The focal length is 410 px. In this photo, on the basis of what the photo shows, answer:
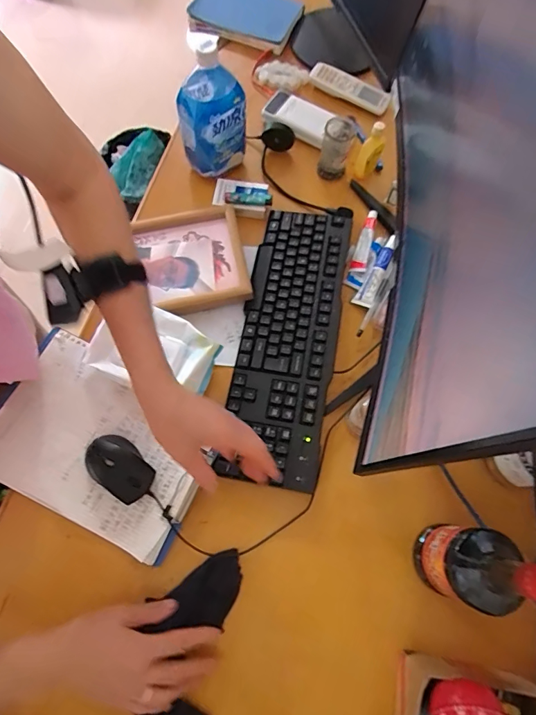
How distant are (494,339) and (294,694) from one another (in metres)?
1.046

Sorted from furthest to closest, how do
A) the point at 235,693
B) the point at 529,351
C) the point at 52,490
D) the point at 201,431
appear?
the point at 529,351, the point at 52,490, the point at 235,693, the point at 201,431

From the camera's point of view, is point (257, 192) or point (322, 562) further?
point (257, 192)

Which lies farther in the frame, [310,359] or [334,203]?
[334,203]

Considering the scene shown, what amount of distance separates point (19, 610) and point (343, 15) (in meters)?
1.142

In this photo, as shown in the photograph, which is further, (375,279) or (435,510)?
(375,279)

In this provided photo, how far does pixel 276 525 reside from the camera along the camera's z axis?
54.8 cm

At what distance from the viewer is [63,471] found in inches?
21.94

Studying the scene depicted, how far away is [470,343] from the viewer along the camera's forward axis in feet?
4.053

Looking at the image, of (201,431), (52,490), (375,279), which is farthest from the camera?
(375,279)

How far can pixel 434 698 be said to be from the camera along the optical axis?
0.415m

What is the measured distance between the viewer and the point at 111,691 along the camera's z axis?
0.416m

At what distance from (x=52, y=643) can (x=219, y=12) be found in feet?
3.719

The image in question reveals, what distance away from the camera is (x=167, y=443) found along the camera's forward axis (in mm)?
418

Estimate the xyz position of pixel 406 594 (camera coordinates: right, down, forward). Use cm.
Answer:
(17.8, 30.4, 52.4)

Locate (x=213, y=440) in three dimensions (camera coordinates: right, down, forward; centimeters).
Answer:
(-5.7, 8.8, 43.1)

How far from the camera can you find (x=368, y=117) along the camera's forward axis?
0.828 meters

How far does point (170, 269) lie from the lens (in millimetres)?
663

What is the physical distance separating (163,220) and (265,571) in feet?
1.859

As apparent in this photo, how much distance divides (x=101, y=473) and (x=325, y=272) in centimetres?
43.9

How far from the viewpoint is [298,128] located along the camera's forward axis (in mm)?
773

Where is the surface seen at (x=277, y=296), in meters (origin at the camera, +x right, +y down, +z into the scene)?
(0.015, -0.095, 0.642)

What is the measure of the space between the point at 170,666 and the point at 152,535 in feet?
0.468
